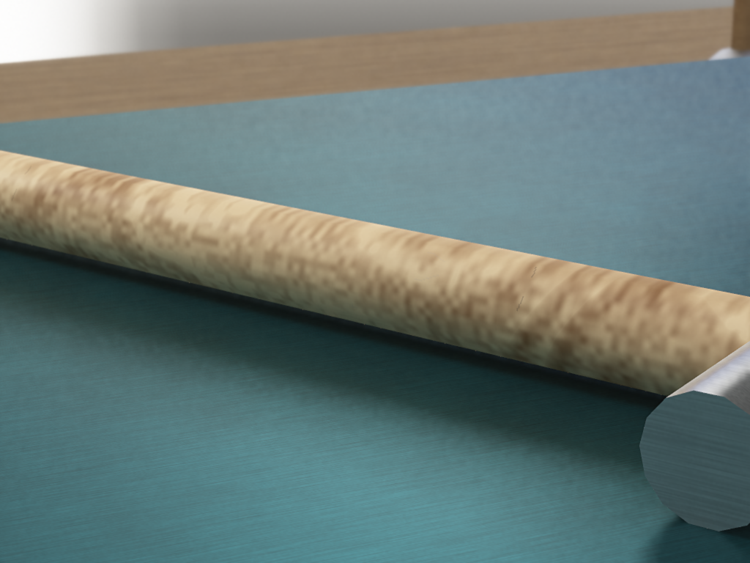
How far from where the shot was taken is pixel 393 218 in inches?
19.93

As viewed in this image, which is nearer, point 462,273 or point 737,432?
point 737,432

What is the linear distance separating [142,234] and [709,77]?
1.154ft

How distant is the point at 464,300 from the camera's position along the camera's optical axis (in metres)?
0.381

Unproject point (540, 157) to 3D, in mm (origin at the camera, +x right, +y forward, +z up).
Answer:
(57, 578, 43)

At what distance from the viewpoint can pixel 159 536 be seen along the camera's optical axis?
12.01 inches

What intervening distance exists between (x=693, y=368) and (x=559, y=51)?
4.615 m

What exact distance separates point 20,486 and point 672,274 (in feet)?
0.657

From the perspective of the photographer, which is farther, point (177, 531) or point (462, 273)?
point (462, 273)

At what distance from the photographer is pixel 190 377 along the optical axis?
1.251ft

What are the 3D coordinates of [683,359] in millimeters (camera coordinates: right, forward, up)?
(65, 350, -16)

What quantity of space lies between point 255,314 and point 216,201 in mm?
32

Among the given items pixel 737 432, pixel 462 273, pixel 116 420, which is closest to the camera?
pixel 737 432

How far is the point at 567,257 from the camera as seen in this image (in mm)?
467

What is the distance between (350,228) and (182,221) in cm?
5.0

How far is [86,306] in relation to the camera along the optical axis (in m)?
0.430

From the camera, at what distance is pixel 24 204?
462mm

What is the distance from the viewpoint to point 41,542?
0.995ft

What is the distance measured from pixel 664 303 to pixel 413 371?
0.062 metres

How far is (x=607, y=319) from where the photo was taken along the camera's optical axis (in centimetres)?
36.0

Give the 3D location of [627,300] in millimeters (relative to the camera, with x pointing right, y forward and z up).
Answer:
(54, 360, -4)

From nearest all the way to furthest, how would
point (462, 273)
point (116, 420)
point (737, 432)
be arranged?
point (737, 432) → point (116, 420) → point (462, 273)

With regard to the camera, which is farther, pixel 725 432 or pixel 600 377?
pixel 600 377
